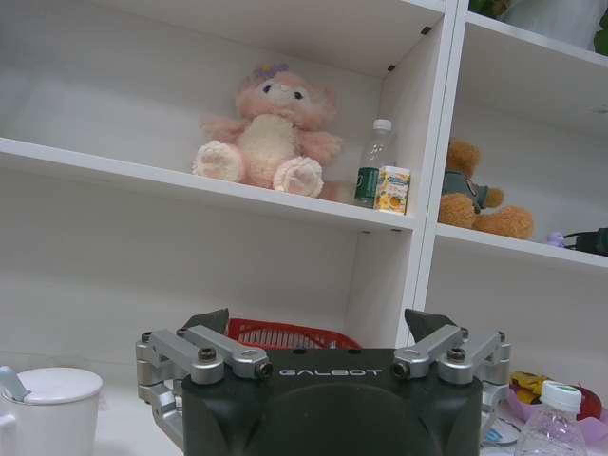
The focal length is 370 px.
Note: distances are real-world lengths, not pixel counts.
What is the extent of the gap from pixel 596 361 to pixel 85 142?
125.1 cm

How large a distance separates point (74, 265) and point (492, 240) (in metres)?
0.736

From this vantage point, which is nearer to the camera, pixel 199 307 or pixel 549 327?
pixel 199 307

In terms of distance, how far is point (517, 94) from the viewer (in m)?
0.775

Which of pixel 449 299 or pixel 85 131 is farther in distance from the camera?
pixel 449 299

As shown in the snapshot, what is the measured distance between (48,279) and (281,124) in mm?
514

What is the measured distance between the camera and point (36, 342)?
677 millimetres

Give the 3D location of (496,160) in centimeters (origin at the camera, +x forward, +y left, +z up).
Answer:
(86.3, -46.1, 16.6)

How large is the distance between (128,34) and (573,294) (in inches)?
45.22

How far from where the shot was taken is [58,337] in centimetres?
68.3

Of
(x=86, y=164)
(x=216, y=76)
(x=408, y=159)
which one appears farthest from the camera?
(x=216, y=76)

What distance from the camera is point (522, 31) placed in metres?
0.606

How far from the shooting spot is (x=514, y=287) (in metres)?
0.867

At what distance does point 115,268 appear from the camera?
705 mm

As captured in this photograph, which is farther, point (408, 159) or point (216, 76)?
point (216, 76)

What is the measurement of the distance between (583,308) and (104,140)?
114.7 centimetres

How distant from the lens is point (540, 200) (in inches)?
34.80

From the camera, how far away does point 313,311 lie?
2.541ft

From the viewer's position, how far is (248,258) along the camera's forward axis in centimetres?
75.2

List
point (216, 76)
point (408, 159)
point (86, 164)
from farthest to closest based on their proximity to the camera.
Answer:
point (216, 76)
point (408, 159)
point (86, 164)

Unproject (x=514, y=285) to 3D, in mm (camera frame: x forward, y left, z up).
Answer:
(868, -506, -128)

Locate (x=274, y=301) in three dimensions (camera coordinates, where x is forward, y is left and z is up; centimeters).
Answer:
(76.0, 5.1, -14.4)

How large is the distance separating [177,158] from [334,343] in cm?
48.5
